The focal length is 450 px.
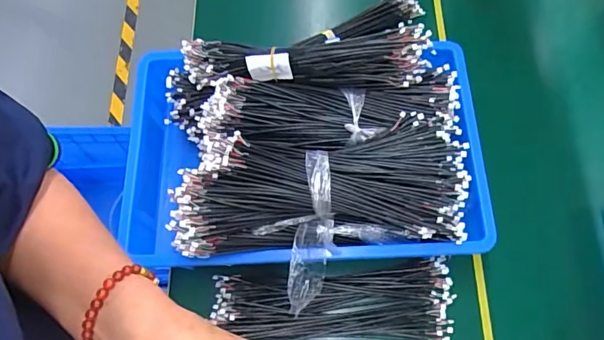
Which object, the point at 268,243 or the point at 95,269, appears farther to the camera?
the point at 268,243

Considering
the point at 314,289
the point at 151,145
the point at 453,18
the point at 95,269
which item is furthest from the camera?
the point at 453,18

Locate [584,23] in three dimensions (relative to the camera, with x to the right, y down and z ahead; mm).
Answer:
(470, -242, 745)

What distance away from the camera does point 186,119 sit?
0.62 m

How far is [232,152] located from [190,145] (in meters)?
0.13

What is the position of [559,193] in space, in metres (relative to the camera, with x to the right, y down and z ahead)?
(0.379, 0.034, 0.649)

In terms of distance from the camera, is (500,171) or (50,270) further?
(500,171)

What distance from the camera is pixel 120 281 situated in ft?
0.84

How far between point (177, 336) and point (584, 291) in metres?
0.62

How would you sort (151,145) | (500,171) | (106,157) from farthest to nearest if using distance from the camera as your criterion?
(106,157)
(500,171)
(151,145)

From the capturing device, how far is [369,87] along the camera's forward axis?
565 millimetres

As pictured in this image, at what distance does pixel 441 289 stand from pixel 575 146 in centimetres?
31.2

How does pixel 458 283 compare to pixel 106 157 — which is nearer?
pixel 458 283

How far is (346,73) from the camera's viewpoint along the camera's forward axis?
1.850 feet

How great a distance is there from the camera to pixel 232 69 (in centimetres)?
57.7

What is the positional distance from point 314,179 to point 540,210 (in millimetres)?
380

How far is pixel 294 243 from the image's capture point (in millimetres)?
519

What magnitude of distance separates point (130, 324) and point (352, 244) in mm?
328

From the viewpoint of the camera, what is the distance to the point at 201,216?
0.49 metres

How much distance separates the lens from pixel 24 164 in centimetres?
30.3

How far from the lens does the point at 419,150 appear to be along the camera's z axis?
1.704ft

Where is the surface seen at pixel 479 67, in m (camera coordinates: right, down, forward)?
(0.328, -0.189, 0.829)

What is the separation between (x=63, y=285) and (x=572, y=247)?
2.099 ft
